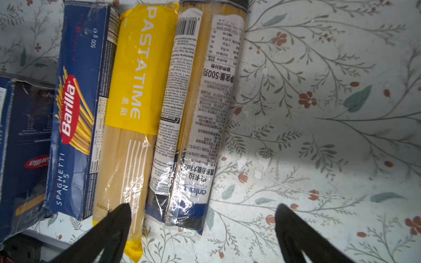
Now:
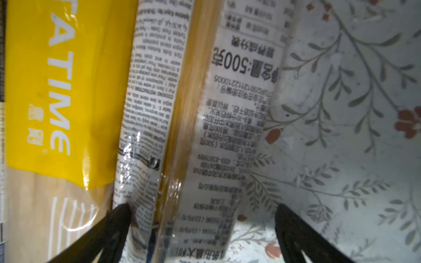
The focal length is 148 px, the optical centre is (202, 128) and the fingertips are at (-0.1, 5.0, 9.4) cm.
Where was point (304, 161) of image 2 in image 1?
[255, 123]
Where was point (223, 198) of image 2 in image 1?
[210, 138]
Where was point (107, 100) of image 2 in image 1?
[157, 93]
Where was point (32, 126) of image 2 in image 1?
[123, 106]
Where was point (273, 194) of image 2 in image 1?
[240, 143]
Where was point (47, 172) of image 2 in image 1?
[127, 127]
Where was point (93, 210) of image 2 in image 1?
[148, 146]
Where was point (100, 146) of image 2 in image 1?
[153, 115]
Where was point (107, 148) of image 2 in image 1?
[156, 117]
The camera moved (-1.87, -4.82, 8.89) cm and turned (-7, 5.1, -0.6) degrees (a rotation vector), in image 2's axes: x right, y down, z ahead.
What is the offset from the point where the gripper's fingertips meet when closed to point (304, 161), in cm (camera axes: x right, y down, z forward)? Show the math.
Match in image 1: (255, 123)
Lens distortion: small
Without the rotation = (255, 123) rotated by (7, -5.1, 0.6) degrees = (241, 106)
Shift in x = 241 − 304 = -63 px
Pixels from centre = 241 − 202 = 39 px
Depth = (focal length × move right − pixels from centre × move ahead) ÷ shift = (148 × (-1.87) − 39 × 8.89) ÷ (-63) = (-276.76 − 346.71) ÷ (-63) = -623.47 ÷ (-63) = 9.9 cm
Right of the camera = (x − centre x) × depth ÷ focal length = (304 − 202) × 9.9 ÷ 148 = 6.8 cm
Down from the camera = (y − centre y) × depth ÷ focal length = (161 − 128) × 9.9 ÷ 148 = 2.2 cm
Offset = (right, down, depth) − fingertips = (6.8, 2.2, 9.9) − (-0.1, 5.0, 9.4) = (6.9, -2.8, 0.5) cm
Between the fingers? no
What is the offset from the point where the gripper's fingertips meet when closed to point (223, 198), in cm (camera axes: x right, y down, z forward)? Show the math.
Match in image 1: (210, 138)
Lens distortion: small
Without the rotation = (210, 138) rotated by (7, -5.1, 0.6) degrees = (197, 120)
Shift in y = 120 − 198 = -78 px
Pixels from centre = 120 − 128 = -8 px
Depth = (focal length × move down − pixels from centre × move ahead) ÷ shift = (148 × (-4.82) − (-8) × 8.89) ÷ (-78) = (-713.36 − (-71.12)) ÷ (-78) = -642.24 ÷ (-78) = 8.2 cm
Right of the camera ≈ 1.1 cm
Down from the camera ≈ 3.7 cm
Offset = (right, down, depth) − fingertips = (1.1, 3.7, 8.2) − (-0.1, 5.0, 9.4) = (1.2, -1.3, -1.2) cm
Between the fingers? maybe
